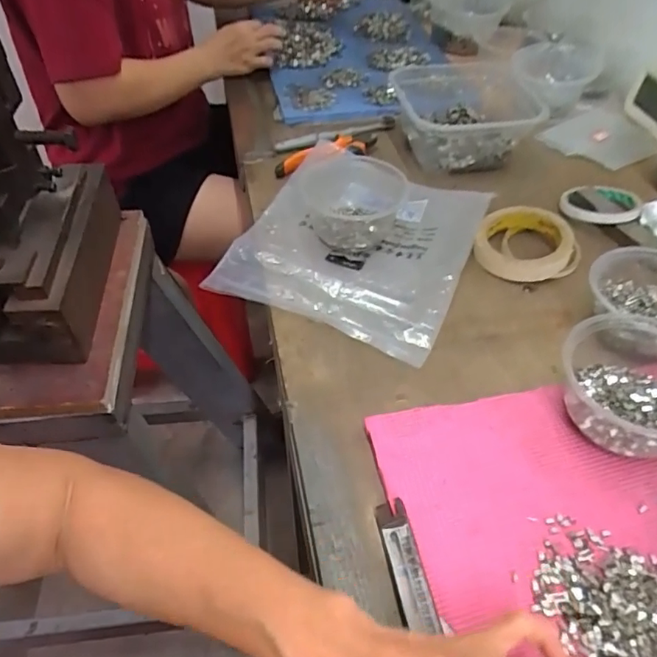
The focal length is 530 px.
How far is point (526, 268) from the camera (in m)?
0.55
